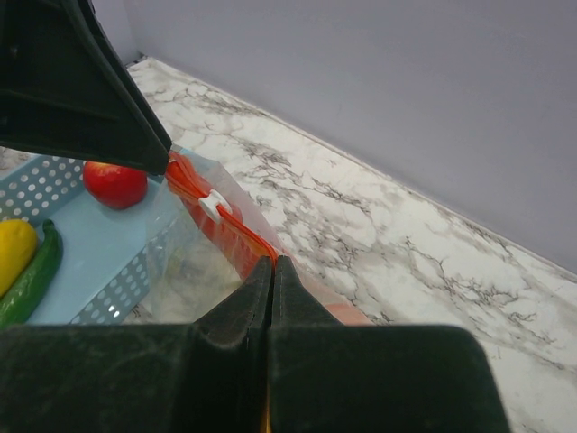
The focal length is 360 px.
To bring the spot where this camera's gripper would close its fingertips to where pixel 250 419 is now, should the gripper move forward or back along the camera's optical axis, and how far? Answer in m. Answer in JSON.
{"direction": "back", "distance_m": 0.081}

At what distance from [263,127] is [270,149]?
0.193 ft

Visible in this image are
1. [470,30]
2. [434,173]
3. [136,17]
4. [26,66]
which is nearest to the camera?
[26,66]

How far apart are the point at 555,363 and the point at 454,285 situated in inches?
4.97

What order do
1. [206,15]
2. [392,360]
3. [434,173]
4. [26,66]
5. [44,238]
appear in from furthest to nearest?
[206,15], [434,173], [44,238], [26,66], [392,360]

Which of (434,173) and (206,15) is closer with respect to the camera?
(434,173)

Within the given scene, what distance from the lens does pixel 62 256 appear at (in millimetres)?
438

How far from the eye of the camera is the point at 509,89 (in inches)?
15.06

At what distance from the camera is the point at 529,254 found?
470 mm

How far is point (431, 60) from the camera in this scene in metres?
0.42

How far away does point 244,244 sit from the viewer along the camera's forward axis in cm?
16.3

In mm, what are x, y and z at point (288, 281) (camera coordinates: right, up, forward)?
(-1, -20, 113)

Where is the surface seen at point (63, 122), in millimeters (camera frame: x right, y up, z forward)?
(-107, 45, 165)

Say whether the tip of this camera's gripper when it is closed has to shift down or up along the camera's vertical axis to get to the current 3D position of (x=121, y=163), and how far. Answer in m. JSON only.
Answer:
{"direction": "up", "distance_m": 0.048}

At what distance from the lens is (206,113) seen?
638 mm

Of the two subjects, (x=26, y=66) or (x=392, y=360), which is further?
(x=26, y=66)

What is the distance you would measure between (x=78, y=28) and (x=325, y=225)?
0.38 metres

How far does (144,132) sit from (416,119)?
0.39 meters

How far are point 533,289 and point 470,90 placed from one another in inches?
10.10

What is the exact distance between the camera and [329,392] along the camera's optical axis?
0.099ft

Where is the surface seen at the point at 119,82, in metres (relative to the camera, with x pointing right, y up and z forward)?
(-0.082, 0.065, 0.168)

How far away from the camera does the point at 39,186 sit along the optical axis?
45.1 centimetres

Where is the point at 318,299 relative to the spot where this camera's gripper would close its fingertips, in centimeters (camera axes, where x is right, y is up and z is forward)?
(3.9, -7.5, 26.7)

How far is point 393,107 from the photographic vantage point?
1.597 ft

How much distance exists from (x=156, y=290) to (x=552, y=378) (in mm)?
448

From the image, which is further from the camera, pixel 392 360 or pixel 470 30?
pixel 470 30

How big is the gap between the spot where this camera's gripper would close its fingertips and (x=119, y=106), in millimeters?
110
